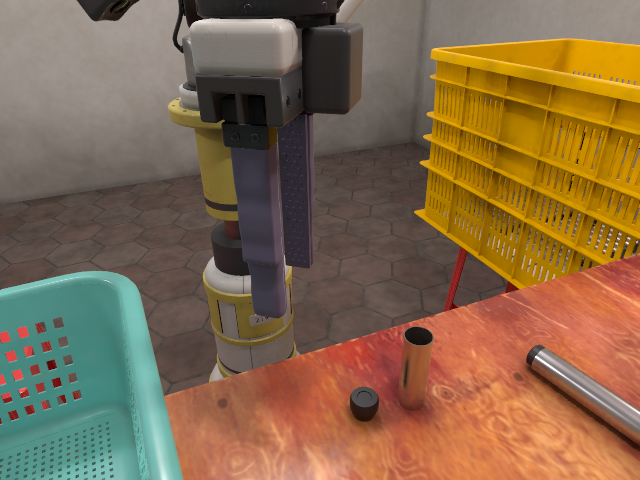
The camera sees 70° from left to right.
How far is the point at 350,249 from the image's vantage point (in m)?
2.019

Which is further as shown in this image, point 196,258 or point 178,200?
point 178,200

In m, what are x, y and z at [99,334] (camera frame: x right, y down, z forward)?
(-0.172, 0.074, 0.355)

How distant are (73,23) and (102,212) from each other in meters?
0.950

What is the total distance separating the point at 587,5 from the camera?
194.2cm

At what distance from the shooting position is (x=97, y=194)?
8.564 ft

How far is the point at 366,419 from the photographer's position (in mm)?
362

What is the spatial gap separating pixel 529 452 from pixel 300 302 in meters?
1.372

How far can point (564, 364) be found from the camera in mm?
384

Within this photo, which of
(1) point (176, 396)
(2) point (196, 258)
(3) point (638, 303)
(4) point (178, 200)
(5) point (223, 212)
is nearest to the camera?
(1) point (176, 396)

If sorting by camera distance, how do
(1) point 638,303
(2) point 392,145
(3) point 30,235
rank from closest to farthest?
(1) point 638,303, (3) point 30,235, (2) point 392,145

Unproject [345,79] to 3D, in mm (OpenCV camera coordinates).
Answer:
(11, -69, 196)

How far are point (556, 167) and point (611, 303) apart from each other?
1.129 feet

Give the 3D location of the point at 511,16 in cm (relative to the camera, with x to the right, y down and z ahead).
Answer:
(97.7, -114.1, 232.3)

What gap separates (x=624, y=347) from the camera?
1.420ft

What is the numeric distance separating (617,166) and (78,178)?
2.671 m

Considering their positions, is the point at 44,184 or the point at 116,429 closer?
the point at 116,429

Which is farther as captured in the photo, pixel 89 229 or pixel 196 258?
pixel 89 229

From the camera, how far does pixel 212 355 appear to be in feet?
4.762

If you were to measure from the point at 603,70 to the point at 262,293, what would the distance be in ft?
3.789

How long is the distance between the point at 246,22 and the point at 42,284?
0.863ft

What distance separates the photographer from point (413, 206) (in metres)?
2.400

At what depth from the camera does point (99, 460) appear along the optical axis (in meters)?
0.336
